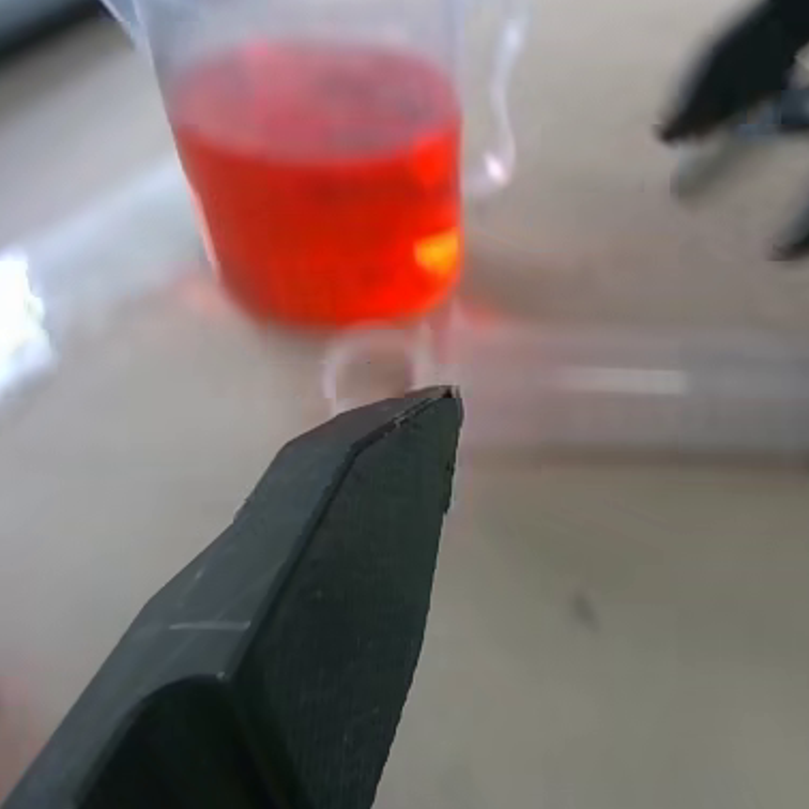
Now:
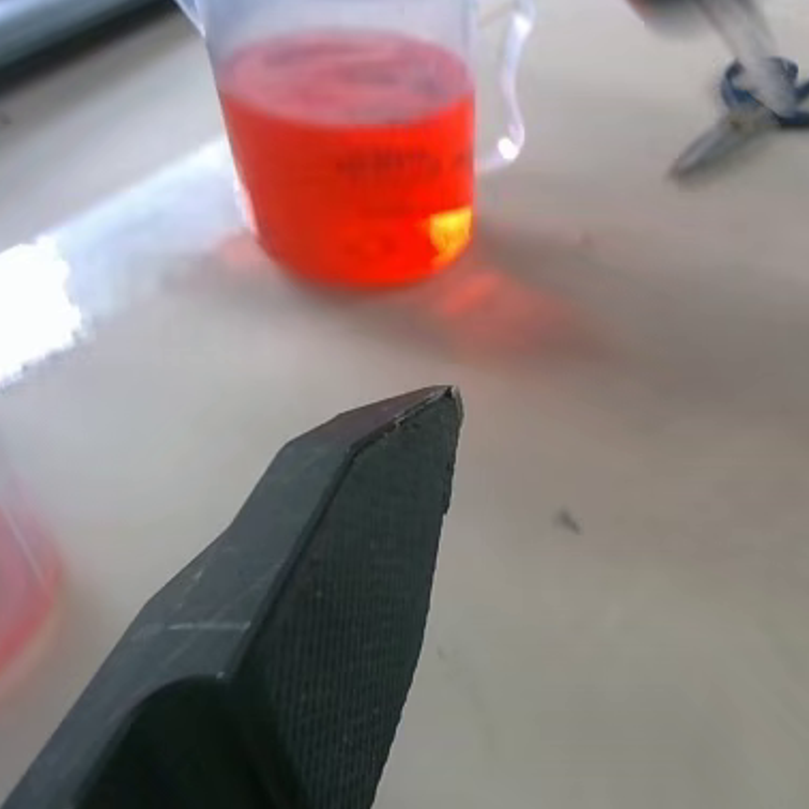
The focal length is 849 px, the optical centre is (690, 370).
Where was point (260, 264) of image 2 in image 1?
[223, 307]
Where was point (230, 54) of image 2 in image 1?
[180, 74]
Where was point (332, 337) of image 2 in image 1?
[307, 388]
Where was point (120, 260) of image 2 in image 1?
[63, 302]
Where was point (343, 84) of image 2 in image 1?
[312, 105]
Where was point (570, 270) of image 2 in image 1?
[568, 301]
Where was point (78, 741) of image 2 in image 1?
on the gripper
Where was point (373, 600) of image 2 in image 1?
on the gripper
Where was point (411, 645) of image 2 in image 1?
on the gripper
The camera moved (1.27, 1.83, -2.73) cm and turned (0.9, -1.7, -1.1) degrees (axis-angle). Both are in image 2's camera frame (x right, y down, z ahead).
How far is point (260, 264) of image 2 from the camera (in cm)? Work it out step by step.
Match in image 1: (223, 307)
Lens distortion: too large to triangulate
Depth ~ 30.1 cm
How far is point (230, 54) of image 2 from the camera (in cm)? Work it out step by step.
Match in image 1: (180, 74)
Lens distortion: too large to triangulate
Depth ~ 25.3 cm
